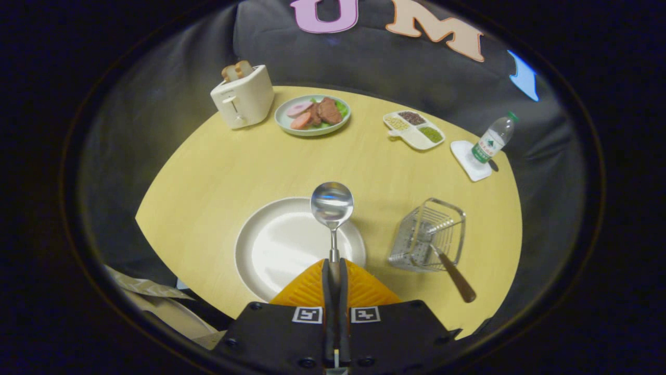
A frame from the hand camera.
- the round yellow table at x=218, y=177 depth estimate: 36 cm.
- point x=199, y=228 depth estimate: 29 cm.
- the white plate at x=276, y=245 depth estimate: 27 cm.
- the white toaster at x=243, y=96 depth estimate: 33 cm.
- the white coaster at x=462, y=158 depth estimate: 37 cm.
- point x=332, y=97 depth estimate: 47 cm.
